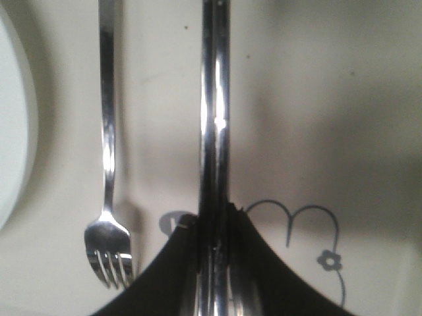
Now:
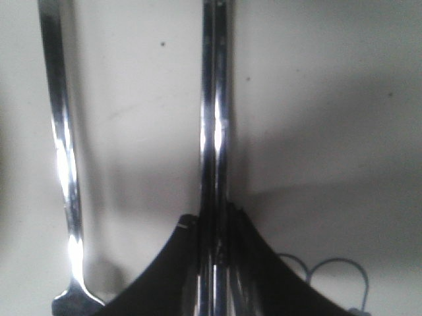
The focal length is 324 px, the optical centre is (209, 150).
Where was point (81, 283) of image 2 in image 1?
[110, 214]
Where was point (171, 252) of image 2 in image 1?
on the gripper
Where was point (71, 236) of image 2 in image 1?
[105, 177]
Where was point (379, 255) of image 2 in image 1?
[347, 203]
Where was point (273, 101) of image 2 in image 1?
[267, 75]
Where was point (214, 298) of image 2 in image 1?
moved
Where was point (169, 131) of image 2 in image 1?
[186, 96]
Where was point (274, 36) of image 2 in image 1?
[269, 25]
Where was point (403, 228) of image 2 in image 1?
[366, 181]
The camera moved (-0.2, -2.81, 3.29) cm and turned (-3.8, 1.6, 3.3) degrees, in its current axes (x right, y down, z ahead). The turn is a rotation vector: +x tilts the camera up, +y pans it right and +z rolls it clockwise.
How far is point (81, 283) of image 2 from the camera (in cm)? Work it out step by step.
In image 1: (110, 214)
Lens distortion: small
With the camera's turn undone = (110, 214) rotated by (3.8, -1.6, -3.3) degrees = (104, 198)
Shift in y = 198 − 283 = -85 px
Pixels from centre = 198 − 150 = 48 px
Depth = (focal length × move down − pixels from centre × move ahead) / shift = (324 × (-2.81) − 48 × 3.29) / (-85) = (-910.44 − 157.92) / (-85) = -1068.36 / (-85) = 12.6 cm
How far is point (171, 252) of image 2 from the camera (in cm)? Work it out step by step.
In image 1: it moves with the camera, so can't triangulate
Depth by eye ≈ 8.7 cm
